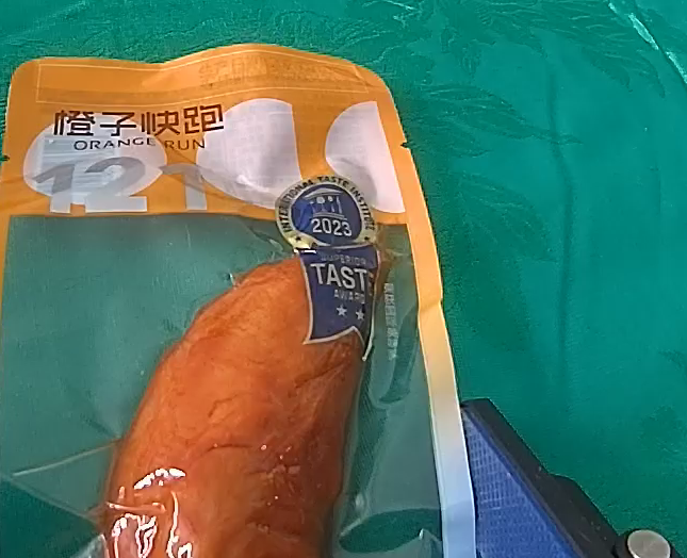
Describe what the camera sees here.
A clear-fronted food packet with an orange top band lies on a shiny green cloth with a faint leaf pattern. Inside is a reddish-brown piece of food, and a blue award badge is printed on the front. Part of a blue and black gripper shows at the lower right.
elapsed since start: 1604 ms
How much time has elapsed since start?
1604 ms
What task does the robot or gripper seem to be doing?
Possibly reaching for or handling a food packet
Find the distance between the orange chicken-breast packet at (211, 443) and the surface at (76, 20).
0.121 m
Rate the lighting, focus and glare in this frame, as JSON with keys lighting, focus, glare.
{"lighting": "bright", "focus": "mostly clear, slightly soft", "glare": "some on the shiny plastic"}
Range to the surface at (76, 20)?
0.152 m
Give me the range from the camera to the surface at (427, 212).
0.141 m
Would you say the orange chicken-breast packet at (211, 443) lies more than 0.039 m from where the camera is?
Yes
